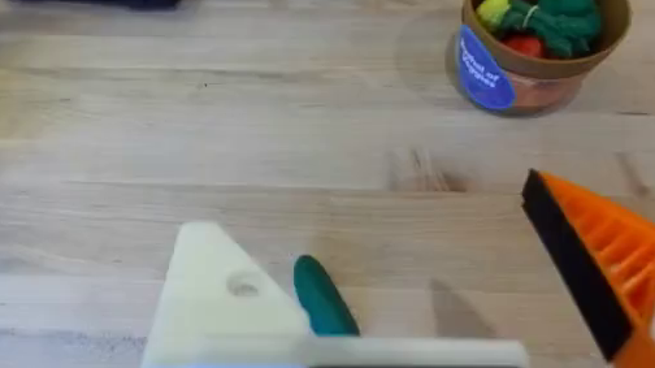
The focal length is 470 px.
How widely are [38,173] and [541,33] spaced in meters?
0.494

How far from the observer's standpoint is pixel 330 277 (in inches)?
16.40

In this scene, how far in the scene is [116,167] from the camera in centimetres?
45.8

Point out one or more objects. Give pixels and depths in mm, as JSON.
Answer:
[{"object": "plain white empty holder", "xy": [218, 302], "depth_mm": 104}]

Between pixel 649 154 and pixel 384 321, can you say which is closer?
pixel 384 321

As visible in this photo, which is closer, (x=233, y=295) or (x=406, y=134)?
(x=233, y=295)

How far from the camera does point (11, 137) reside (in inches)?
18.55

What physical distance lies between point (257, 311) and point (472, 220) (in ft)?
1.210

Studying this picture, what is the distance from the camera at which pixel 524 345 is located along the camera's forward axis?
0.395 metres

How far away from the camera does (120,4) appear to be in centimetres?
54.3

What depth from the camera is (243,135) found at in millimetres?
474

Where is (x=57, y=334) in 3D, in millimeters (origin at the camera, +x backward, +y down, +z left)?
(-394, 128, 228)

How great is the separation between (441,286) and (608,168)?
0.204 m

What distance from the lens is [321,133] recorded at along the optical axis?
0.476 metres

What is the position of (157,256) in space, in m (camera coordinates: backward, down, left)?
(-0.422, 0.066, 0.153)

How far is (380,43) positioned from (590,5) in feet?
0.659

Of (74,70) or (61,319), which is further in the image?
(74,70)

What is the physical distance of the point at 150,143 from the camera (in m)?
0.469
